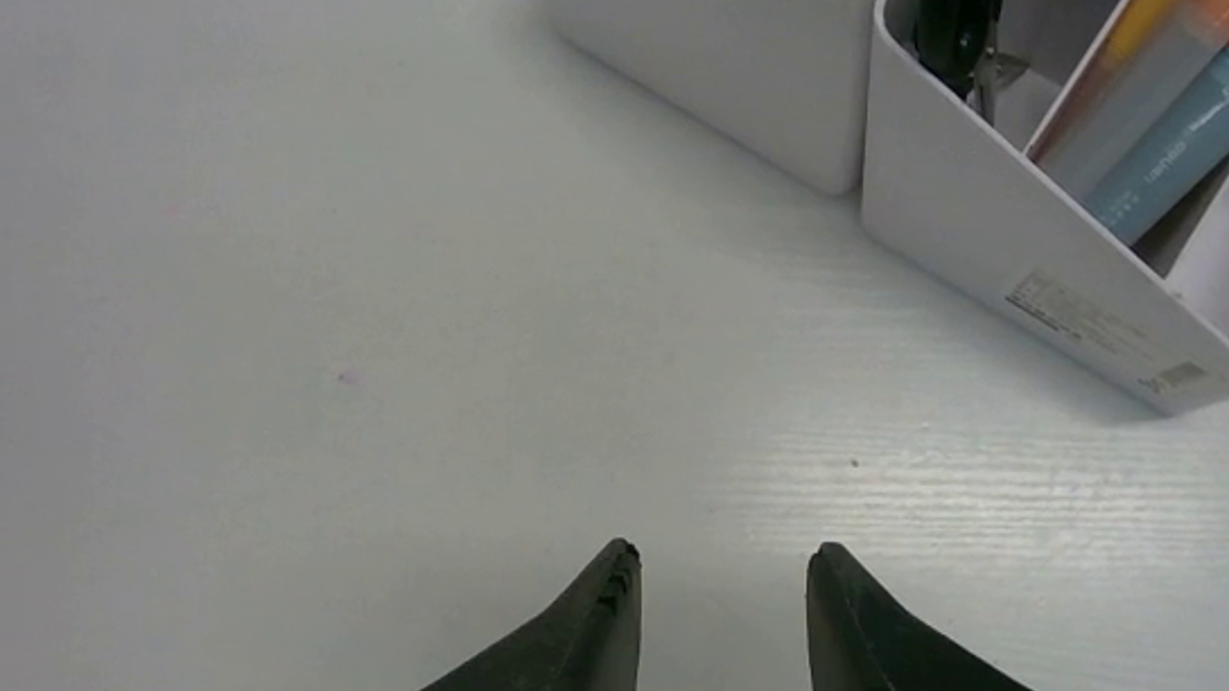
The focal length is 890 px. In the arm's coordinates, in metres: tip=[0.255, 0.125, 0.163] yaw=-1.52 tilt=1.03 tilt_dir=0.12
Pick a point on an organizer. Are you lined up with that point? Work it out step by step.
Organizer: pixel (705, 12)
Spot straight below the gripper: (776, 575)
Gap right in the picture ≈ -0.014 m
Gap up in the picture ≈ 0.163 m
Picture right, in the arm's axes = (cos(yaw), sin(yaw)) = (cos(-1.52), sin(-1.52)) = (0.051, -0.999)
Picture up, in the arm's axes = (-sin(yaw), cos(yaw)) = (0.999, 0.051)
Move = gap right × picture right + gap up × picture up = -0.014 × (0.051, -0.999) + 0.163 × (0.999, 0.051) = (0.162, 0.022) m
Target = tip + move = (0.255, 0.125) + (0.162, 0.022) = (0.417, 0.147) m
Distance to move = √(0.162² + 0.022²) = 0.163 m
Lined up (within 0.02 m)? 0.163 ≥ 0.02, so no
